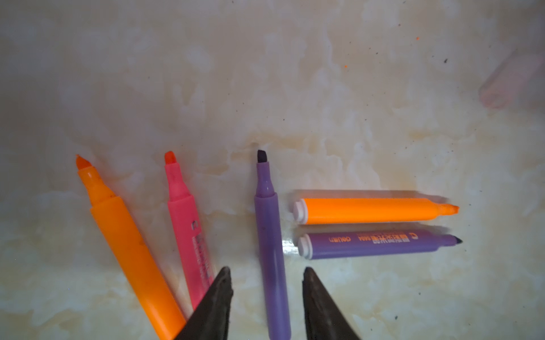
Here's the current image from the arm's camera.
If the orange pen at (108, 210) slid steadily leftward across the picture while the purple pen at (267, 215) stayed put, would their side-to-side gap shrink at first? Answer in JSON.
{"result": "no"}
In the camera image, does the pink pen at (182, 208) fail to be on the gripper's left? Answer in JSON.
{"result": "no"}
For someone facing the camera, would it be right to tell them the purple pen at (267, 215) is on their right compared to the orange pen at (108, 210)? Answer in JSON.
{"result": "no"}
